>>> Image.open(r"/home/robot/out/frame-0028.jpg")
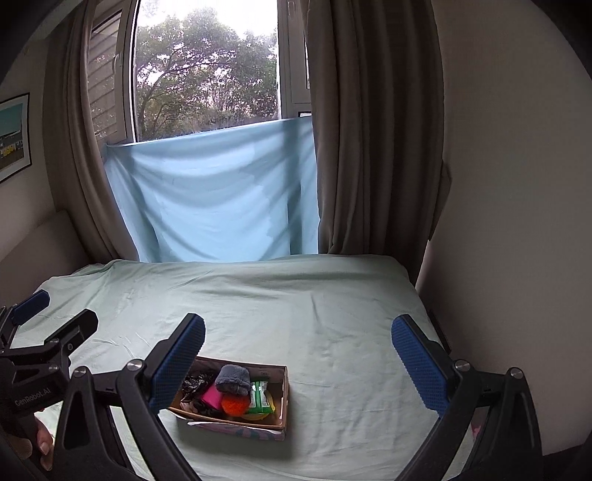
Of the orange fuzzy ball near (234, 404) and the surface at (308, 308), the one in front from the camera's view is the orange fuzzy ball near (234, 404).
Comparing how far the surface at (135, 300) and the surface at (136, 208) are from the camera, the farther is the surface at (136, 208).
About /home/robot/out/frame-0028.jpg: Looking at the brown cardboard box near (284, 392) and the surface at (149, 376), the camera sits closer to the surface at (149, 376).
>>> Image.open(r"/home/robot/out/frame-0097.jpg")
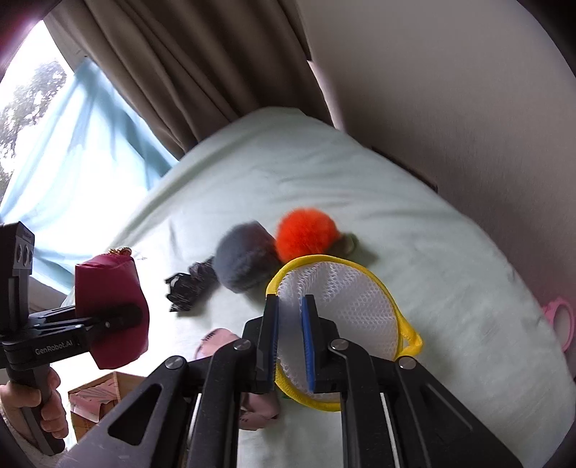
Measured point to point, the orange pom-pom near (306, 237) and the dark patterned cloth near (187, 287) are 196 millimetres apart.
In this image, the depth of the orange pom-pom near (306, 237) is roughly 226 millimetres.
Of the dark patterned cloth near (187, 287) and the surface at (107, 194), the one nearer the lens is the dark patterned cloth near (187, 287).
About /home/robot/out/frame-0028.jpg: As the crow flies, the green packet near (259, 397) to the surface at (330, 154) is 795 millimetres.
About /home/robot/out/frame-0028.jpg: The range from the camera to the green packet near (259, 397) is 457 millimetres.
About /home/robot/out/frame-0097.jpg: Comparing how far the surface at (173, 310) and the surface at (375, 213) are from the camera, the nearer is the surface at (375, 213).
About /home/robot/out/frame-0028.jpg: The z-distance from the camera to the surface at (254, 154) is 969 millimetres.
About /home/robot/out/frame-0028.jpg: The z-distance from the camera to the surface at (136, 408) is 46 millimetres.
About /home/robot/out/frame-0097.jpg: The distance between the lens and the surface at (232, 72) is 493 millimetres.
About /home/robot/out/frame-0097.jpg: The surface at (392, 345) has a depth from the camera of 130 millimetres.
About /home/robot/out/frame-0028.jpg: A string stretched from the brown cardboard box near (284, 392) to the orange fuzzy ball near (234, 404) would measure 123 millimetres.
